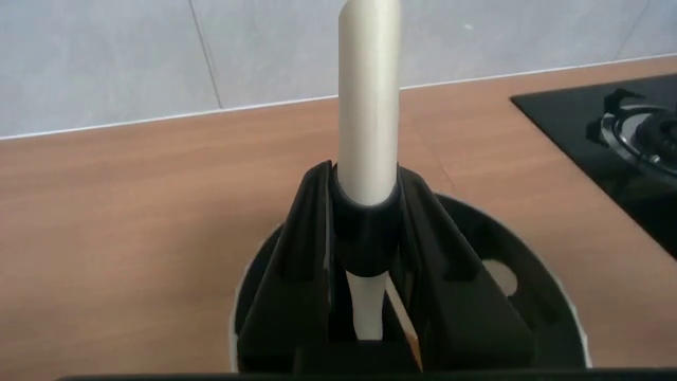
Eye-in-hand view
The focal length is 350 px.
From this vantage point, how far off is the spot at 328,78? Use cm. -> Roughly 64.0 centimetres.
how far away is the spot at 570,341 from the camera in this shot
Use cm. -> Its depth is about 13.9 centimetres.
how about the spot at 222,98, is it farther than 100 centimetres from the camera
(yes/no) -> No.
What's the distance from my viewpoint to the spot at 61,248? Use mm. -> The depth is 394 millimetres.
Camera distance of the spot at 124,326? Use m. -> Roughly 0.339 metres from the viewpoint.
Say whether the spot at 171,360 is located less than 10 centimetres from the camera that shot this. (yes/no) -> No.
